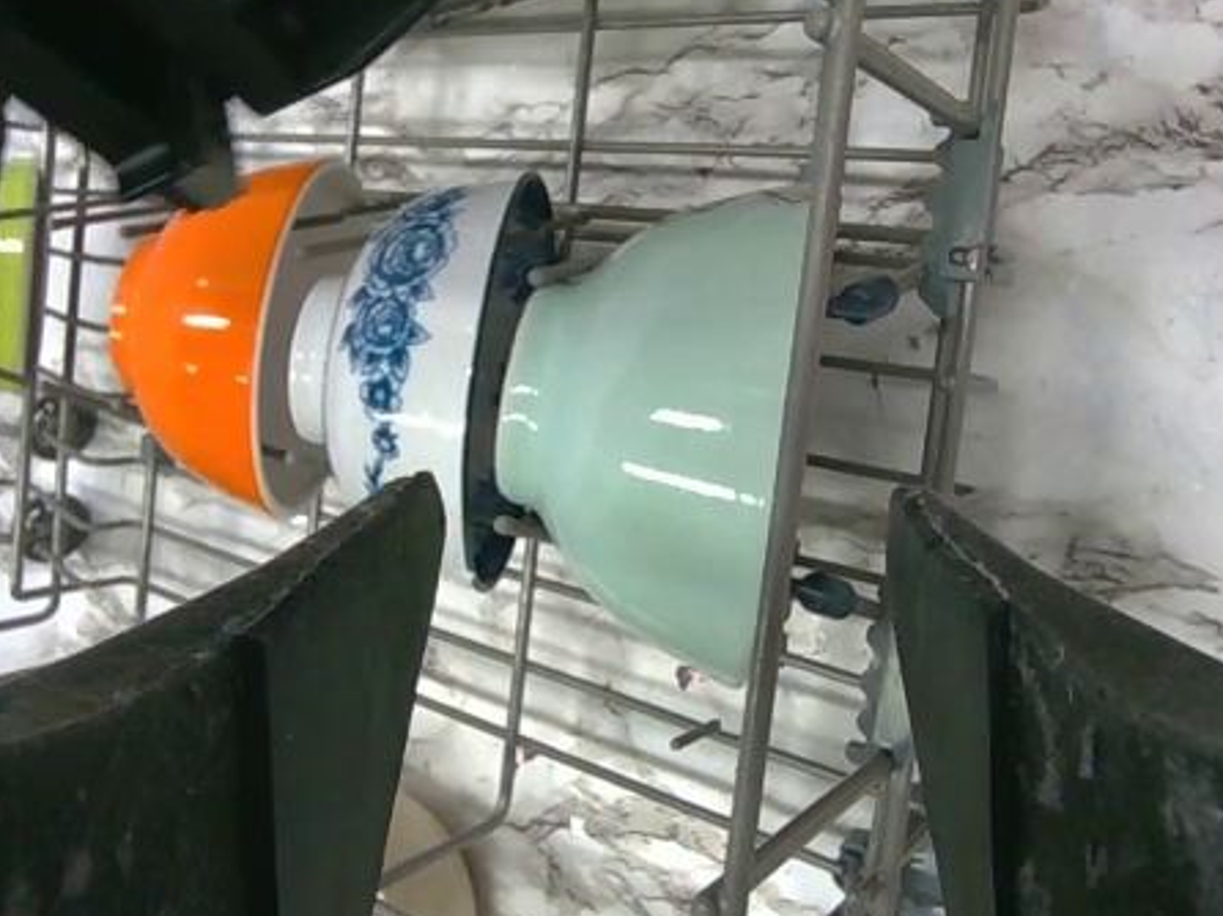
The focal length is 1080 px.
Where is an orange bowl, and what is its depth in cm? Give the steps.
Location: (207, 305)
Opposite edges: (206, 481), (244, 182)
Size in pixels = √((244 − 206)² + (481 − 182)²) = 301 px
True size ≈ 9.1 cm
Depth = focal length × true size ÷ size in pixels = 1080 × 9.1 ÷ 301 = 32.7 cm
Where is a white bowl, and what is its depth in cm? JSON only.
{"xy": [407, 335], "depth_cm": 25.6}
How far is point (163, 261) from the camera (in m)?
0.316
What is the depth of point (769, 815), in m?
0.350
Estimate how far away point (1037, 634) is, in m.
0.091
